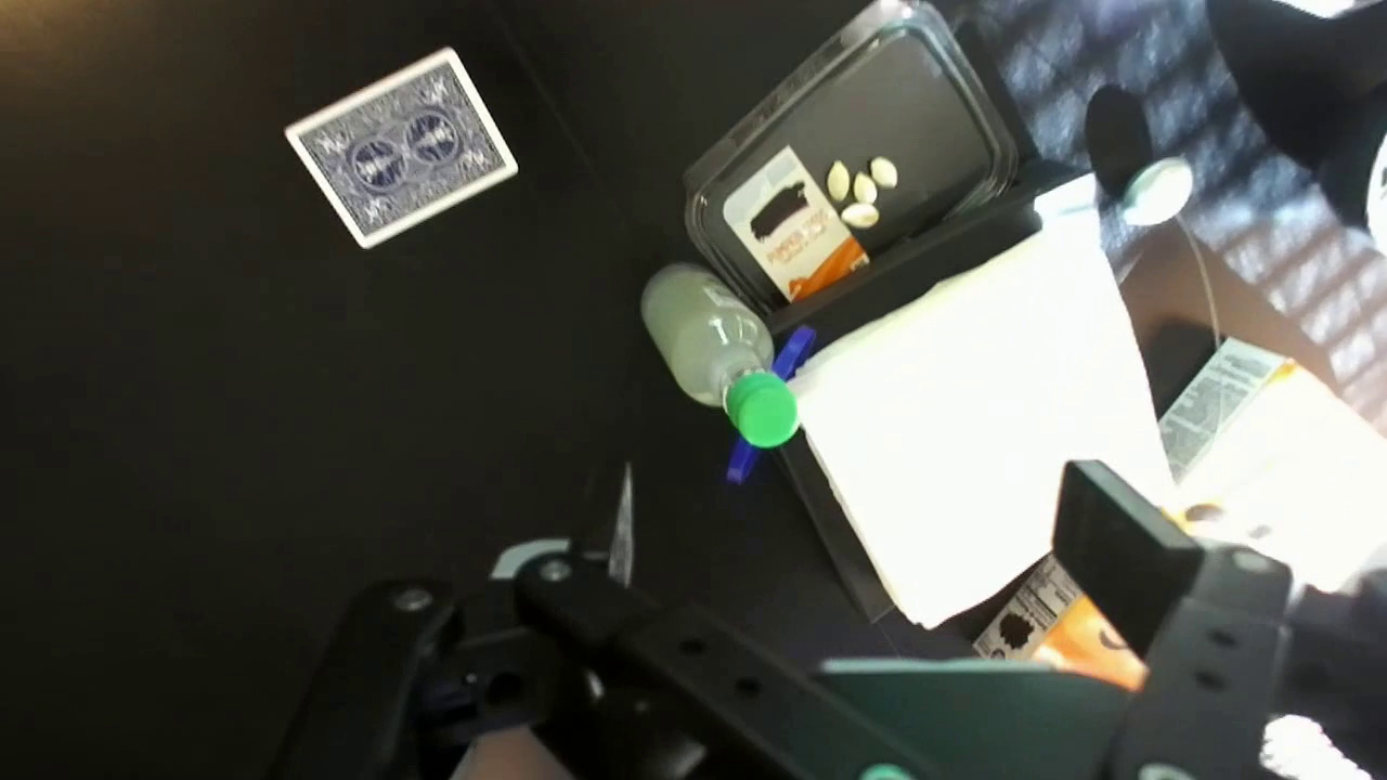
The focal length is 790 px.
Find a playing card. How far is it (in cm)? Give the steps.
Pixel: (402, 147)
Edges: (323, 190), (485, 107)
Size in the image = sqrt((485 - 323)^2 + (190 - 107)^2) = 182 px
True size: about 8.9 cm
Depth = focal length * true size / size in the image = 790 * 8.9 / 182 = 38.6 cm
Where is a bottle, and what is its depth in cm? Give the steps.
Pixel: (710, 334)
Edges: (685, 393), (759, 319)
Size in the image = sqrt((759 - 685)^2 + (393 - 319)^2) = 105 px
True size: about 4.5 cm
Depth = focal length * true size / size in the image = 790 * 4.5 / 105 = 33.9 cm
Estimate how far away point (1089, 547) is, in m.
0.147
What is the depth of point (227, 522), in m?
0.443
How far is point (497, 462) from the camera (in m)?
0.462
